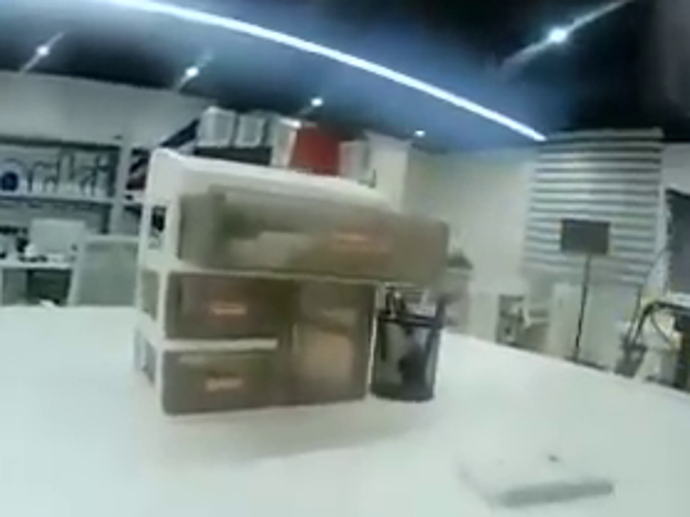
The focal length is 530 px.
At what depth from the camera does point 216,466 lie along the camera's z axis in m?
0.37

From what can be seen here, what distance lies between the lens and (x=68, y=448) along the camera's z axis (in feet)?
1.17

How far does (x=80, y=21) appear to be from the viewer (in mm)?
3656

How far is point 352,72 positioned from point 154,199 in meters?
4.45

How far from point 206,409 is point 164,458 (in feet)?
0.32

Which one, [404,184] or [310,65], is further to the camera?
[404,184]

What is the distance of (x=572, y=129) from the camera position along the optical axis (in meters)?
4.84

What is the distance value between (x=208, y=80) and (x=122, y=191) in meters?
1.36

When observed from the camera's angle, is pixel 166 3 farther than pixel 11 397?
Yes

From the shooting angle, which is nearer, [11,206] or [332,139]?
[11,206]

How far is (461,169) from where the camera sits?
18.066 feet

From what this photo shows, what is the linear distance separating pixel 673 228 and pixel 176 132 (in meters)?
5.00

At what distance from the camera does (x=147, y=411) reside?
47.0 centimetres

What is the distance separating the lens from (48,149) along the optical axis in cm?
441.4

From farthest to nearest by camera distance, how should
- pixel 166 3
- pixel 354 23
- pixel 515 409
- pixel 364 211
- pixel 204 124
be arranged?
pixel 204 124
pixel 354 23
pixel 166 3
pixel 515 409
pixel 364 211

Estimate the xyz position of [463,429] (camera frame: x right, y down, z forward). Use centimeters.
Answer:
(12.1, 17.7, 51.2)

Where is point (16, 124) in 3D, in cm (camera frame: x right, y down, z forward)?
(-322.0, -136.8, 423.8)

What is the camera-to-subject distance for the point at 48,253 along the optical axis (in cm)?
308.1

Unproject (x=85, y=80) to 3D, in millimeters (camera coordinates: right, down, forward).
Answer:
(-2649, -1831, 4602)

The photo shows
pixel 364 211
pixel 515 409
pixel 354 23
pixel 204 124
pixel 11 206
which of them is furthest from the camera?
pixel 204 124

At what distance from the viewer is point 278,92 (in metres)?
5.19

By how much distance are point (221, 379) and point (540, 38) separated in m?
3.76

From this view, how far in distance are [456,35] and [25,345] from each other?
3.70m
